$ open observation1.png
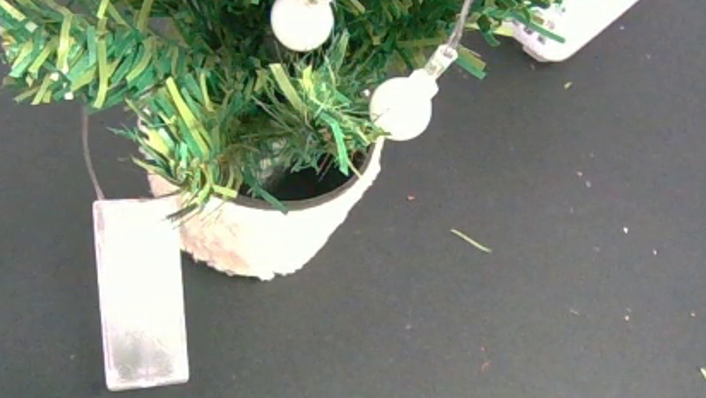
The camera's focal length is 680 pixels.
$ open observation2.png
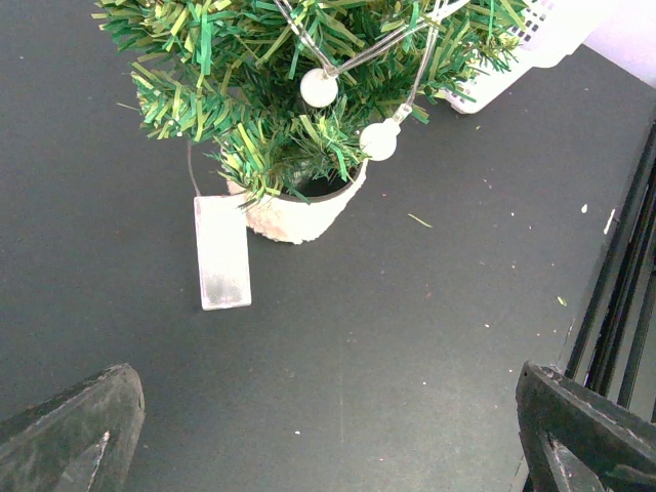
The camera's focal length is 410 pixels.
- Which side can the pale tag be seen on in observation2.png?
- left
